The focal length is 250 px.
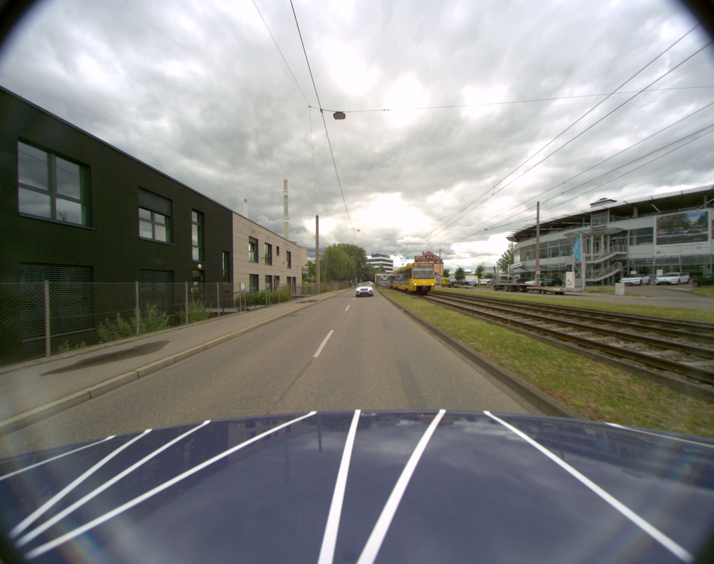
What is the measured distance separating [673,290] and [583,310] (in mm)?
24919

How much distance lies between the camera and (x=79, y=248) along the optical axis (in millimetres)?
9123

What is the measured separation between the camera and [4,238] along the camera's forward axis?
285 inches

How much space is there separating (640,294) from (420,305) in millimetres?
26159

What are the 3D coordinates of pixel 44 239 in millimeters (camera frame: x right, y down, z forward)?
(-10236, -1488, 8171)

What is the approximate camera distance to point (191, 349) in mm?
6603

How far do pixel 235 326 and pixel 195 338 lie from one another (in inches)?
92.0

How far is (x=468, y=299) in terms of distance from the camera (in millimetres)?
20353

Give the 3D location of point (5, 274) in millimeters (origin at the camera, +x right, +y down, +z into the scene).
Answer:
(-10222, -291, 7270)

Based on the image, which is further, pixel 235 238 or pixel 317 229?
pixel 317 229

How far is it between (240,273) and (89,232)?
447 inches

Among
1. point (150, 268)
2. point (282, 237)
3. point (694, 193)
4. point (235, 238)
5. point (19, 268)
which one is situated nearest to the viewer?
point (19, 268)

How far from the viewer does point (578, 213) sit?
42253 mm

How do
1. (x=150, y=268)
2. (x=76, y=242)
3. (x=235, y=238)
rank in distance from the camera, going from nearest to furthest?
(x=76, y=242)
(x=150, y=268)
(x=235, y=238)

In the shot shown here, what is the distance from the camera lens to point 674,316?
9.25 metres

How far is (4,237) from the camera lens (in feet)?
23.7

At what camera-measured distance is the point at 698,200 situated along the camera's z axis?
117ft

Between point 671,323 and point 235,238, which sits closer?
point 671,323

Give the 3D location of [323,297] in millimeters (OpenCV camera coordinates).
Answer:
(-4083, 1449, 29519)

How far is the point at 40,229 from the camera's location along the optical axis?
8046mm

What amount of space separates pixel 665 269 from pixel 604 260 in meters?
11.1

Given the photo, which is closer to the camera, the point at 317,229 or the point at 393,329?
the point at 393,329

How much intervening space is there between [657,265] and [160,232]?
187 ft
